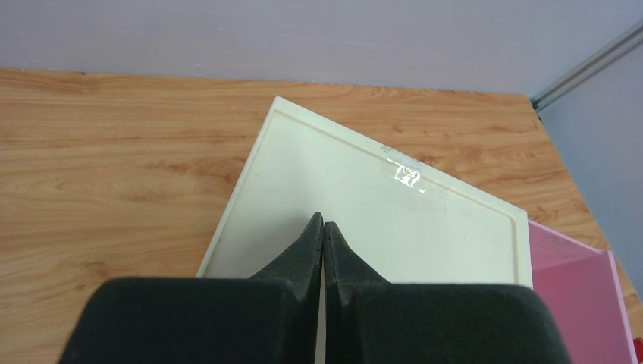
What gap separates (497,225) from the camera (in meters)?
0.189

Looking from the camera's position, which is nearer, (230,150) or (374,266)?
(374,266)

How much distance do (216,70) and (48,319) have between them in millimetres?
326

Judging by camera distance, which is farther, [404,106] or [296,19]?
[404,106]

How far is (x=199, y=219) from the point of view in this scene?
1.200ft

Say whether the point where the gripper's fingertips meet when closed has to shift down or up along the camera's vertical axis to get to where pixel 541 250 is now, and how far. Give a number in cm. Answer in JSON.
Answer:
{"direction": "down", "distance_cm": 2.8}

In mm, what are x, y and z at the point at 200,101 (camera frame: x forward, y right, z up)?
(426, -165, 110)

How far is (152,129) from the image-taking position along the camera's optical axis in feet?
1.272

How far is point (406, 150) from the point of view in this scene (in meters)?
0.527

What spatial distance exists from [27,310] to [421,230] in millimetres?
339

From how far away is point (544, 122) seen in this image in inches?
30.58

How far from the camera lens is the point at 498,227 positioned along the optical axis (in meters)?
0.189

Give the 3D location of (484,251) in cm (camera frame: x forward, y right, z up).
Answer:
(17.9, 8.7, -3.6)

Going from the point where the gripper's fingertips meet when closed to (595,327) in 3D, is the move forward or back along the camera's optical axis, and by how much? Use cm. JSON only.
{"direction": "forward", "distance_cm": 6.4}

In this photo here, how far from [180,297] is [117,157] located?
395 millimetres

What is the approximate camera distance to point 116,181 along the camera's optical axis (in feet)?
1.147

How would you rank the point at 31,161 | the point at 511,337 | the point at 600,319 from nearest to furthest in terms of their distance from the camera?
the point at 511,337, the point at 600,319, the point at 31,161

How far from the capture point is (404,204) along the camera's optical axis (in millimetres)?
171

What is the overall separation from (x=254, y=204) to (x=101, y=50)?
0.353 meters

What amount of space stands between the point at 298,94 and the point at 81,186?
0.297 m

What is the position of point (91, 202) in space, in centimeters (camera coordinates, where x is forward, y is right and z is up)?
(33.3, -24.2, -1.7)

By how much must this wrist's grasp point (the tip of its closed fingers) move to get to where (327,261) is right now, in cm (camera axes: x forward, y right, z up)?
(-5.2, 0.1, -0.4)

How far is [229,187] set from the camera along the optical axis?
39.4 cm

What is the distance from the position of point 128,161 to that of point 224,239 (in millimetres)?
294

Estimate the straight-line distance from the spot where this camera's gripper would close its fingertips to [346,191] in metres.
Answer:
0.022

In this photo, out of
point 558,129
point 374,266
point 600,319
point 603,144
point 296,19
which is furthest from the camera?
point 558,129

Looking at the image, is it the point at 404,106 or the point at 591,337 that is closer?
the point at 591,337
